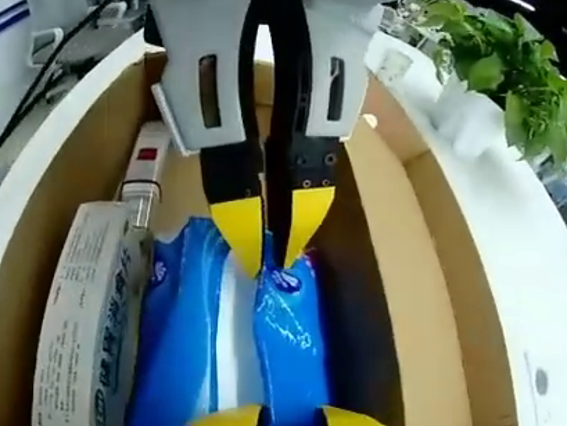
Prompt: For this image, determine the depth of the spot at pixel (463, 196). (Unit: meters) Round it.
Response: approximately 0.38 m

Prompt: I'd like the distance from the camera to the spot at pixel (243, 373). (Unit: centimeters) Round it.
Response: approximately 10 cm

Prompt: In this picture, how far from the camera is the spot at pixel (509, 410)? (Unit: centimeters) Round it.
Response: approximately 13 cm

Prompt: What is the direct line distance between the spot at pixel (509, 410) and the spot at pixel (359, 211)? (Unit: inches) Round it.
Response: approximately 8 in

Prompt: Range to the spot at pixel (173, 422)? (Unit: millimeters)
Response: approximately 82 mm

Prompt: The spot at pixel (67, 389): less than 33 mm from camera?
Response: nope

